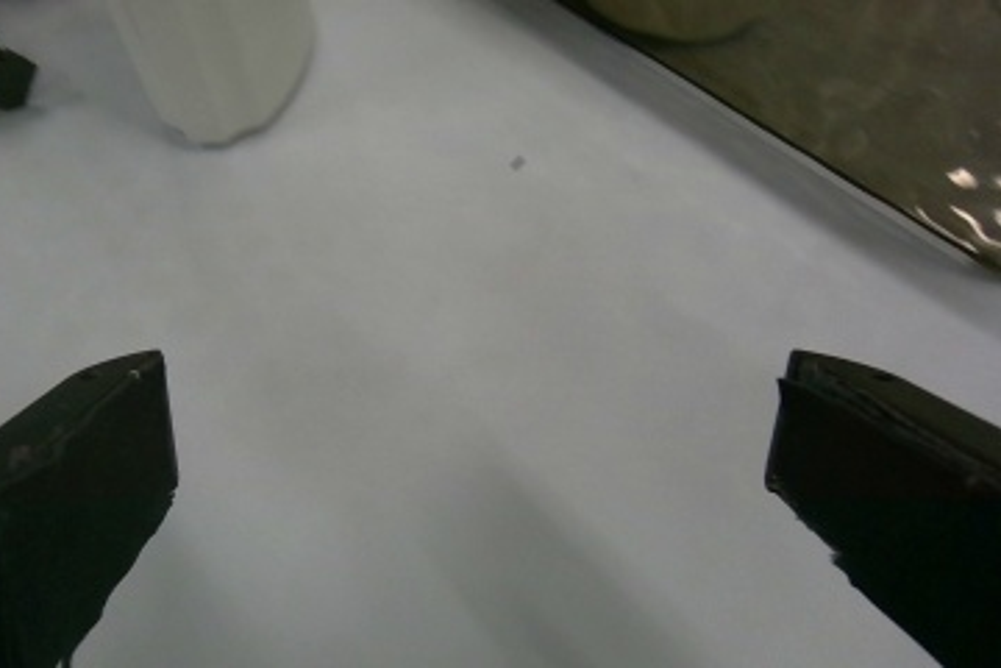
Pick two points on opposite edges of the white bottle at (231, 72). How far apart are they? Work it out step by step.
Actual size ≈ 5.8 cm
Opposite edges: (140, 72), (301, 72)
Size in pixels = 301 − 140 = 161 px
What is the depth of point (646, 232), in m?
0.189
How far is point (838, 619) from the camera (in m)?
0.135
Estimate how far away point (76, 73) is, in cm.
24.5
